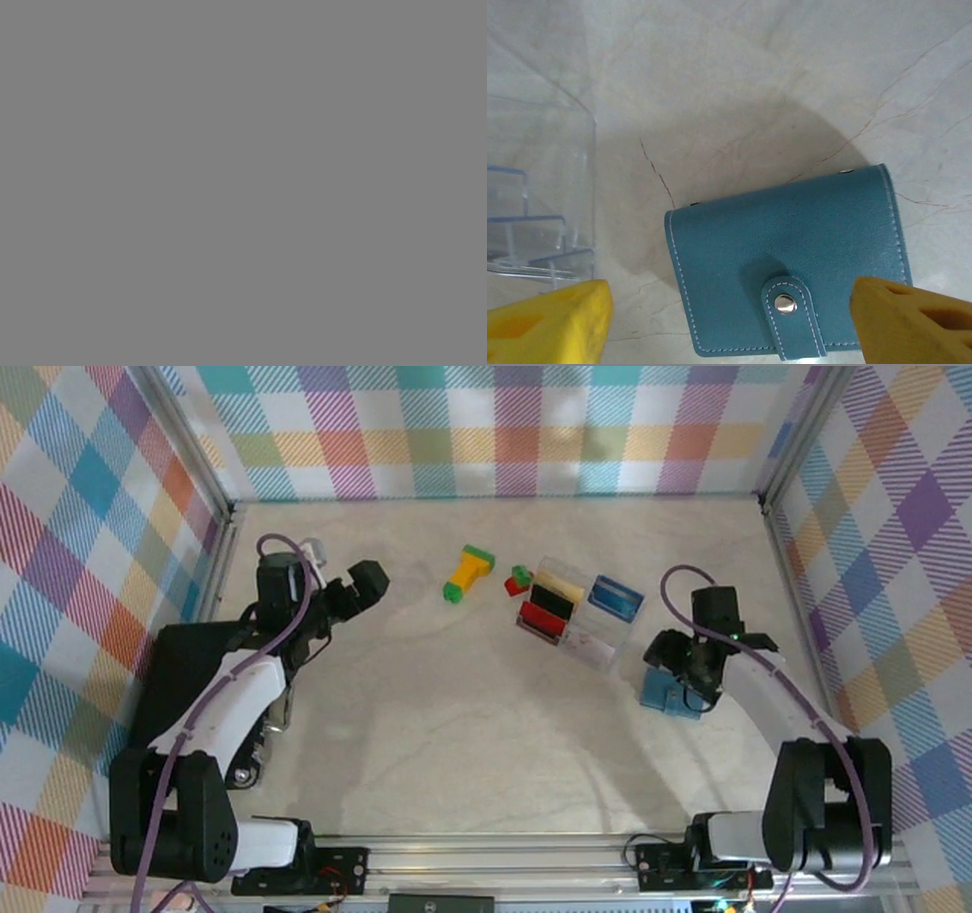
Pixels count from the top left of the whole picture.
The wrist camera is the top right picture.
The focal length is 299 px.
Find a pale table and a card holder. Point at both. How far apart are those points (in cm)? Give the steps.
Pale table: pixel (752, 75), depth ≈ 14.6 cm
Card holder: pixel (790, 236), depth ≈ 13.0 cm
Difference in the image plane ≈ 7.7 cm
Depth difference = 14.6 - 13.0 = 1.6 cm
Distance = √(difference in the image plane² + depth difference²) = √(7.7² + 1.6²) = 7.9 cm
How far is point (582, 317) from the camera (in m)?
0.077
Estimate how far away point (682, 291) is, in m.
0.146
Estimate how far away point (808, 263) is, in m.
0.129
